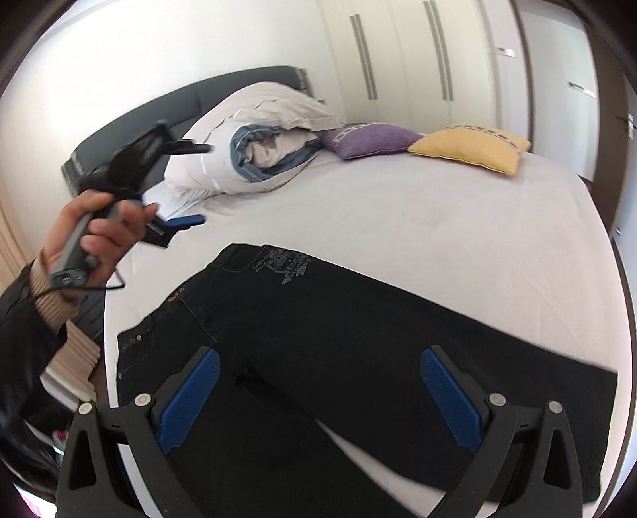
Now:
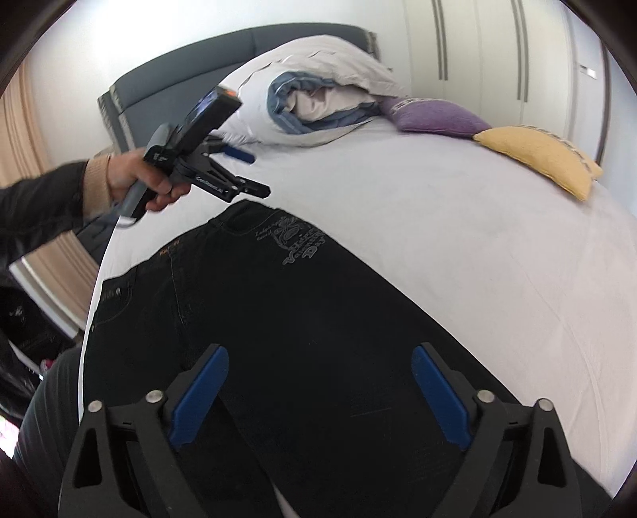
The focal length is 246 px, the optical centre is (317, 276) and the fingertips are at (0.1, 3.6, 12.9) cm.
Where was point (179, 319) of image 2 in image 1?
[213, 340]
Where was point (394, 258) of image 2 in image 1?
[365, 259]
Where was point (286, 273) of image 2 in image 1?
[288, 289]
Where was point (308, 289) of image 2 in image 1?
[309, 295]
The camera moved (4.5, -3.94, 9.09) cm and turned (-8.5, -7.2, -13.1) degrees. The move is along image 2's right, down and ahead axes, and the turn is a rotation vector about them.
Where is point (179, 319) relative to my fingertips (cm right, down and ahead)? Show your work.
Match in image 1: (213, 340)
Lens distortion: too large to triangulate
Estimated depth ≈ 27.2 cm
Right of the camera ≈ -17.4 cm
Down from the camera ≈ 5.4 cm
Offset = (right, down, depth) − fingertips = (-17.4, 5.4, 27.2) − (0.1, 3.6, 12.9) = (-17.5, 1.8, 14.3) cm
Between the fingers? no
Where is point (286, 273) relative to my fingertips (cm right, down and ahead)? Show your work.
Match in image 1: (288, 289)
Lens distortion: small
Corrected for the turn = (288, 289) rotated by (8.5, 7.2, 13.1) degrees = (321, 249)
Shift in x = 321 − 286 = 35 px
Pixels from centre = 321 − 317 = 4 px
Depth = (focal length × move right − pixels from centre × move ahead) ÷ shift = (246 × 4.5 − 4 × 9.09) ÷ 35 = (1107 − 36.36) ÷ 35 = 1070.64 ÷ 35 = 30.6 cm
Right of the camera = (x − centre x) × depth ÷ focal length = (286 − 317) × 30.6 ÷ 246 = -3.9 cm
Down from the camera = (y − centre y) × depth ÷ focal length = (273 − 276) × 30.6 ÷ 246 = -0.4 cm
Offset = (right, down, depth) − fingertips = (-3.9, -0.4, 30.6) − (0.1, 3.6, 12.9) = (-4.0, -4.0, 17.7) cm
Between the fingers? no
